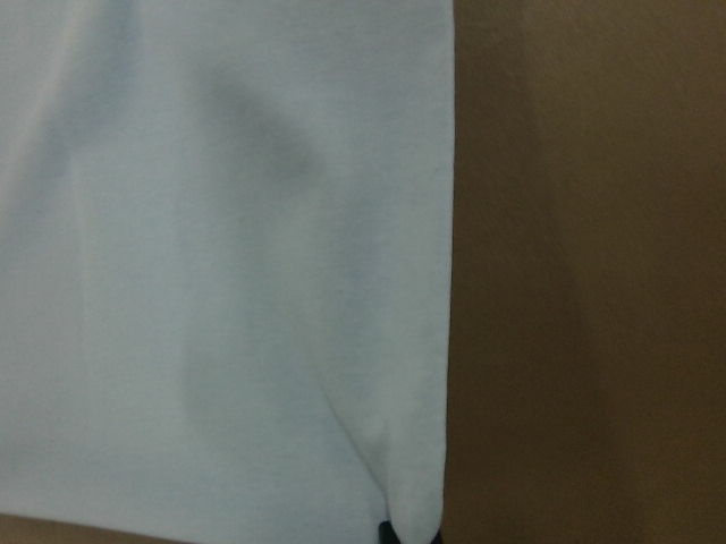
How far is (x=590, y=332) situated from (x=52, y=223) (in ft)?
0.63

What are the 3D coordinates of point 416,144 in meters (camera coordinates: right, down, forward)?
(0.017, -0.041, 0.170)

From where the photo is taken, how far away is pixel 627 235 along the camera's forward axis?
0.16 meters

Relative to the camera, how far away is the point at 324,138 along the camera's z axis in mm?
171

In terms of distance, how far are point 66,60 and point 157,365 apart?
0.379 ft

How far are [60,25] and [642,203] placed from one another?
210mm

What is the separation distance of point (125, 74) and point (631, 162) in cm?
17.3

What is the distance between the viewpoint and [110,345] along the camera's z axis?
0.621ft

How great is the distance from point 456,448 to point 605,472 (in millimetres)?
45

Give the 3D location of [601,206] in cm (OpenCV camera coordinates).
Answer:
(7.3, -1.9, 16.0)

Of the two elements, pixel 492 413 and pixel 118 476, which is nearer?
pixel 492 413

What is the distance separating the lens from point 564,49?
0.16 metres

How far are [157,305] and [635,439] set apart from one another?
163mm

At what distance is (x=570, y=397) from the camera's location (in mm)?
162

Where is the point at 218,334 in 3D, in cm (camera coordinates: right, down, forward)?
(-5.0, 2.2, 18.1)

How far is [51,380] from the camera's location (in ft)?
0.64

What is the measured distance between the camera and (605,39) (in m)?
0.16

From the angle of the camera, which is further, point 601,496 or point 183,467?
point 183,467

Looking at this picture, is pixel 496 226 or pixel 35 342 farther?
pixel 35 342

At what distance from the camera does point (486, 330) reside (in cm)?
16.7

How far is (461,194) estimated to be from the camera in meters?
0.17
